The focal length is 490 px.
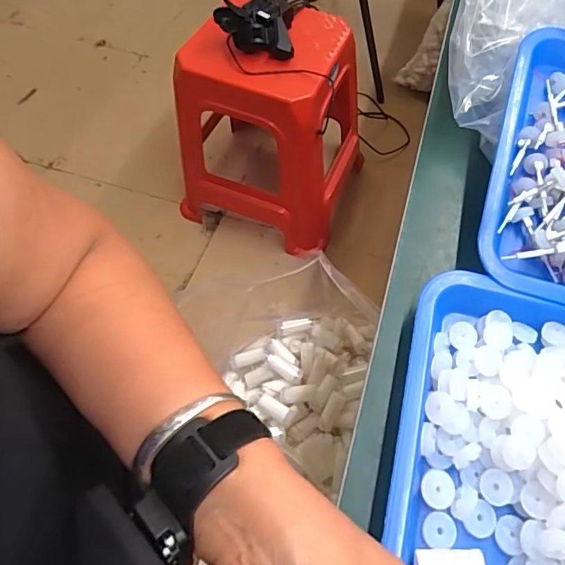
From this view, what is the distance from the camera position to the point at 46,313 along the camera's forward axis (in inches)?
12.20

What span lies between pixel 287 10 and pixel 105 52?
0.95m

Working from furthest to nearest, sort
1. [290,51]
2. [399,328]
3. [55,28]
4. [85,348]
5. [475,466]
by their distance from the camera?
[55,28] > [290,51] > [399,328] > [475,466] > [85,348]

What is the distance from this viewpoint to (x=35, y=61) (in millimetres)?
1735

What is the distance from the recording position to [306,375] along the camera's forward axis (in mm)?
701

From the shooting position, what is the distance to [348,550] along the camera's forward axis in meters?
0.25

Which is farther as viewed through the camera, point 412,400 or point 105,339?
point 412,400

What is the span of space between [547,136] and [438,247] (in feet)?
0.45

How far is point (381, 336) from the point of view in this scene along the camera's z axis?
38.9 centimetres

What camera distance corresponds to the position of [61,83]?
5.604ft

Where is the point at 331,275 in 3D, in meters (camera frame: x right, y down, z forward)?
(0.063, -0.012, 0.596)

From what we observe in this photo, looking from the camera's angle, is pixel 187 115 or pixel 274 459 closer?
pixel 274 459

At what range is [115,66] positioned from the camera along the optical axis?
163.8 cm

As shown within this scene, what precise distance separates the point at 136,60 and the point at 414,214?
1484 millimetres

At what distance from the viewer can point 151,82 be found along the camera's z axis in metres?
1.61

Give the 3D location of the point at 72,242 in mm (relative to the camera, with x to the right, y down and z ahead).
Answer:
(-123, -28, 320)

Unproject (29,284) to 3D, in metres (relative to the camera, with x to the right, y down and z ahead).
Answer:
(-0.133, -0.003, 0.296)

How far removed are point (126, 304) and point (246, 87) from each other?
0.69m

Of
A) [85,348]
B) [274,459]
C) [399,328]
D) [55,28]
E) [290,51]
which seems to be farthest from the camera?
[55,28]

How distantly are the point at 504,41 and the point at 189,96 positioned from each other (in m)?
0.69

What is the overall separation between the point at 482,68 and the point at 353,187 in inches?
37.81

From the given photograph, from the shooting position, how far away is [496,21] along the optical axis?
15.91 inches

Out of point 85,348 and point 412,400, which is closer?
point 85,348
